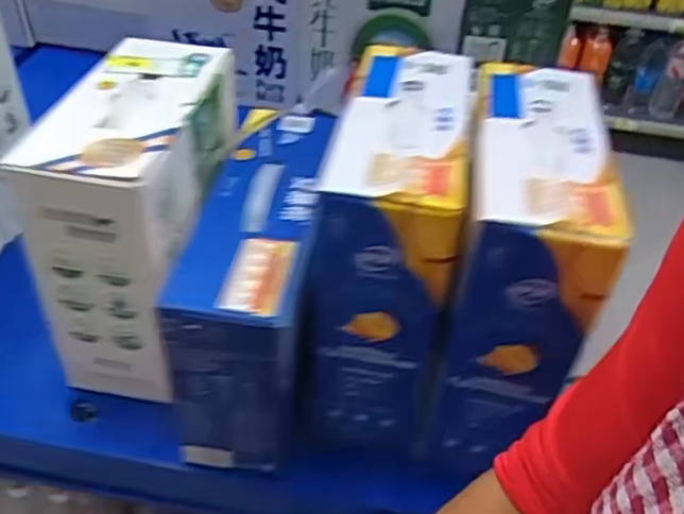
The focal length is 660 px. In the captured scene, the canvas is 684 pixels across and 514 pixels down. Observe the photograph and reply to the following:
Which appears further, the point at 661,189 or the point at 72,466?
the point at 661,189

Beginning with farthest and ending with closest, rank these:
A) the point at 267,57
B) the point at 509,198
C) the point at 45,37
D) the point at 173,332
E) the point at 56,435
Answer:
the point at 45,37 → the point at 267,57 → the point at 56,435 → the point at 173,332 → the point at 509,198

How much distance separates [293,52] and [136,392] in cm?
61.5

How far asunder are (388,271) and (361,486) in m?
0.281

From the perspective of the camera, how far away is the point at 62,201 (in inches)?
21.59

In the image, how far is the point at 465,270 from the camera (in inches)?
19.82

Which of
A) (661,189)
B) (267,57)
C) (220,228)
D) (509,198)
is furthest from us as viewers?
(661,189)

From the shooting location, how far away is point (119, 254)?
57.8 cm

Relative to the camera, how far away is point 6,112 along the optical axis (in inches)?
32.94

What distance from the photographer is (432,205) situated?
48.0 centimetres

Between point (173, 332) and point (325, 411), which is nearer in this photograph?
point (173, 332)

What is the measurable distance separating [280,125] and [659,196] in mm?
1703

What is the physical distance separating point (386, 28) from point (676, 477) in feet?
2.797

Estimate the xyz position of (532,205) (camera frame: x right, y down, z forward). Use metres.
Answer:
(0.138, -0.037, 0.479)

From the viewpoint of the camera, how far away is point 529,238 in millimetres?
463

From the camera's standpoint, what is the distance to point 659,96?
216.9 centimetres

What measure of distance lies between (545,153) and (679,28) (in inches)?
71.93

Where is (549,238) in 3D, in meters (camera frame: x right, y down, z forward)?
(0.145, -0.013, 0.462)

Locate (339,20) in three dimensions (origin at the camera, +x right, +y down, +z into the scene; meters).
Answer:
(-0.004, -0.362, 1.016)

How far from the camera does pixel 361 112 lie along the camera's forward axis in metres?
0.576

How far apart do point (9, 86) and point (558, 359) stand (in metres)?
0.736

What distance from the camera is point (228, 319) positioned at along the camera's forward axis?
51.8cm

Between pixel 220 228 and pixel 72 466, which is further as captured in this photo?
pixel 72 466
